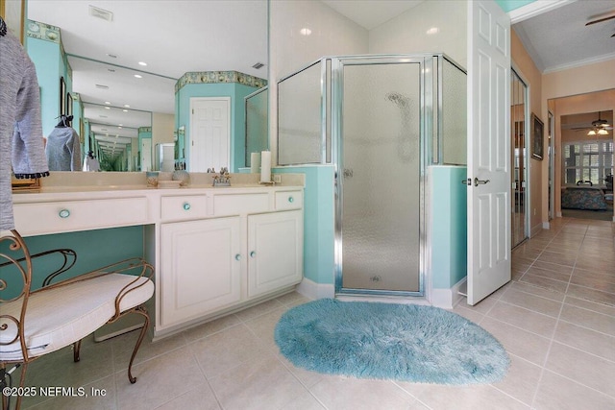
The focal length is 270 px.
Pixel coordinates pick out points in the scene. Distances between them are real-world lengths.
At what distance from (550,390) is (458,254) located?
1018 mm

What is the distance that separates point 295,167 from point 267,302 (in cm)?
108

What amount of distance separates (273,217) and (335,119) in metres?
0.89

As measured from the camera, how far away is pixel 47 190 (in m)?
1.35

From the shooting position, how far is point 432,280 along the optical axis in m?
2.01

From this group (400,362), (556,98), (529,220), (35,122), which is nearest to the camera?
(35,122)

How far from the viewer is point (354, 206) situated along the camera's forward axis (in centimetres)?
219

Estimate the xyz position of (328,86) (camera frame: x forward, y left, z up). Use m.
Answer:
(2.12, -0.16, 0.92)

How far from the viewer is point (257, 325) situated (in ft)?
5.64

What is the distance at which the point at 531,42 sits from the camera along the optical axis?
3.92m

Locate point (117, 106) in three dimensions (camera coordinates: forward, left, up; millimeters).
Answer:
(1711, 1183, 617)

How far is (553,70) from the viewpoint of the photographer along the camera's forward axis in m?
4.89

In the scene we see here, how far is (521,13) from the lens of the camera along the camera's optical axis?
234 cm

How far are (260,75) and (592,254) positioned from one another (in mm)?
4185

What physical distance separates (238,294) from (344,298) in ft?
2.65

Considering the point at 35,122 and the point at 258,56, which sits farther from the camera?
the point at 258,56

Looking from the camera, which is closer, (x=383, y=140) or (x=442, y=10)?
(x=383, y=140)

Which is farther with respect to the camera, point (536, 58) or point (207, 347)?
point (536, 58)

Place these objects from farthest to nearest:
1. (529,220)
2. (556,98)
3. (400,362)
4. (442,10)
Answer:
(556,98) > (529,220) > (442,10) > (400,362)

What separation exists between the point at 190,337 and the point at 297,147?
5.18 feet

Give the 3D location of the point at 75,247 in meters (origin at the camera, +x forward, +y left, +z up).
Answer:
(1.56, 1.32, -0.24)

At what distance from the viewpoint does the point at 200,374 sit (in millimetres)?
1286

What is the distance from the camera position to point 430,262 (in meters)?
2.02
